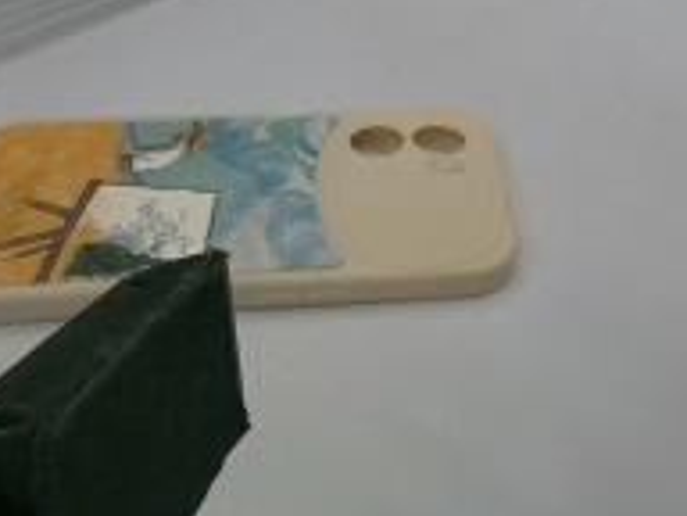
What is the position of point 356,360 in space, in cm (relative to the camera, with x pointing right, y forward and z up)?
(0.4, 21.9, -2.8)

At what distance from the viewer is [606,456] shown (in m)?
0.191

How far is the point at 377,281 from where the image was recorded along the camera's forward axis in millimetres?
226

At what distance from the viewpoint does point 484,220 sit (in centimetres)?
23.8

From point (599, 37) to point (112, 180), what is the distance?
210mm

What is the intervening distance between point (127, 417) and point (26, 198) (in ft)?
0.632

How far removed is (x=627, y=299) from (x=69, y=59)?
235mm

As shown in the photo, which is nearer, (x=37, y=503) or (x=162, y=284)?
(x=37, y=503)

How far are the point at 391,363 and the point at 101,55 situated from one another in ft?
0.622

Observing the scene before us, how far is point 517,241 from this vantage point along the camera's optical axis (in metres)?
0.234

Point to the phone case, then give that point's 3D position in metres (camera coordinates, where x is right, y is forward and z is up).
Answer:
[223,216], at (-0.034, 0.241, 0.012)

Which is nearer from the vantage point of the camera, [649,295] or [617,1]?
[649,295]

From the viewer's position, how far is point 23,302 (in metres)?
0.229

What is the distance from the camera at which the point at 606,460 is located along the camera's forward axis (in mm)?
191

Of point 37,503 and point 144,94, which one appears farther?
point 144,94

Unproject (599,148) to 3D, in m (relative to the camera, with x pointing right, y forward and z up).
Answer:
(0.095, 0.276, 0.041)

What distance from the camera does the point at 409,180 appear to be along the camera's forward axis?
25.0cm

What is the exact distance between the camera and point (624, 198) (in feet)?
0.845
